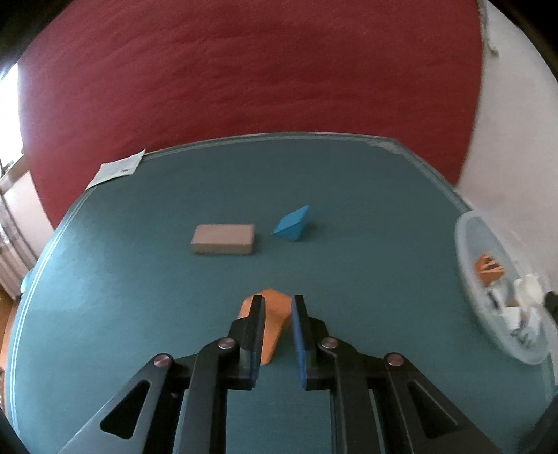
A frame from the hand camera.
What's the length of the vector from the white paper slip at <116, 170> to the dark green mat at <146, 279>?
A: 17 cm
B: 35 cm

B

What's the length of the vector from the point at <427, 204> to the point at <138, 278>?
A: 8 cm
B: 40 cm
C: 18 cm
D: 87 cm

B

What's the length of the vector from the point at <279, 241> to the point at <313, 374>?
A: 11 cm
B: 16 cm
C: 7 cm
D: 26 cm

B

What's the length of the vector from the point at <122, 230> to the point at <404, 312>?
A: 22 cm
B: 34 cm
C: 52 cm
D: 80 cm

B

